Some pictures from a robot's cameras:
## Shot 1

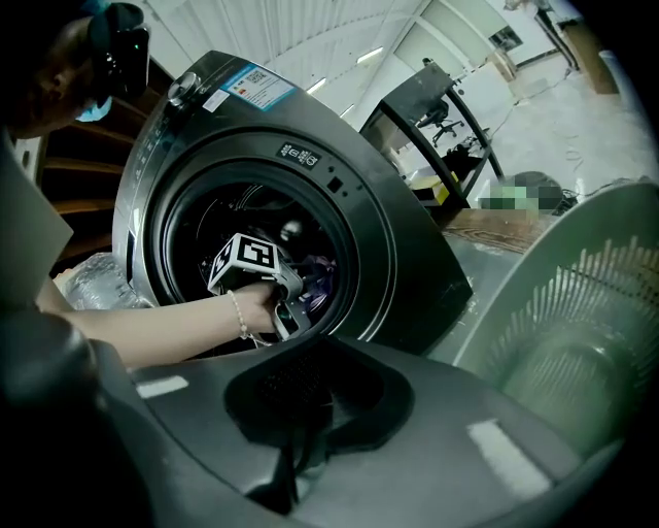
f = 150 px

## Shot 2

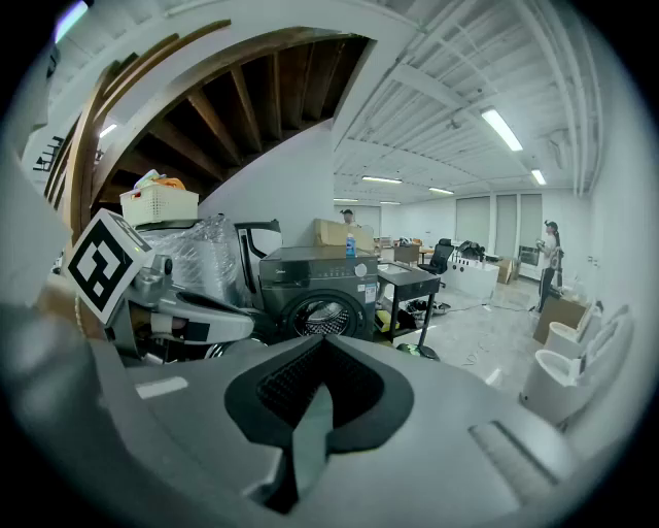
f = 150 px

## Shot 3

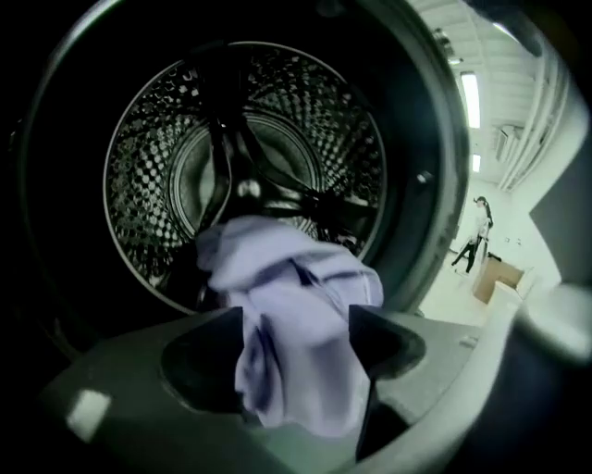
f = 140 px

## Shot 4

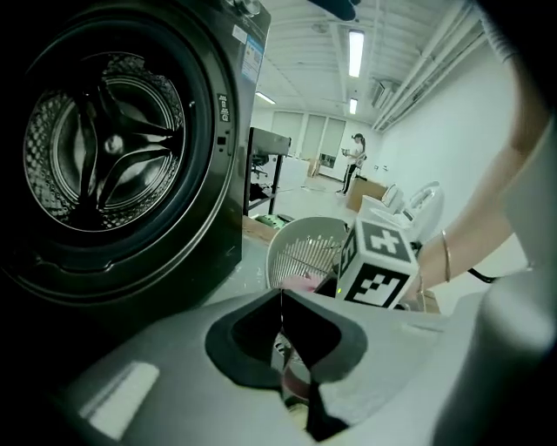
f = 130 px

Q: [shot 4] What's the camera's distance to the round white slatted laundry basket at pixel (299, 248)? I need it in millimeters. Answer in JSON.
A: {"estimate_mm": 371}
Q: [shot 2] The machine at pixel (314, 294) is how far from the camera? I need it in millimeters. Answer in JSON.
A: {"estimate_mm": 722}
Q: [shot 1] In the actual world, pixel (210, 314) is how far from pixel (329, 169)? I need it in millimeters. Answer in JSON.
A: {"estimate_mm": 237}
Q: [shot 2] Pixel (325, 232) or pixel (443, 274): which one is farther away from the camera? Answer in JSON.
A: {"estimate": "pixel (443, 274)"}
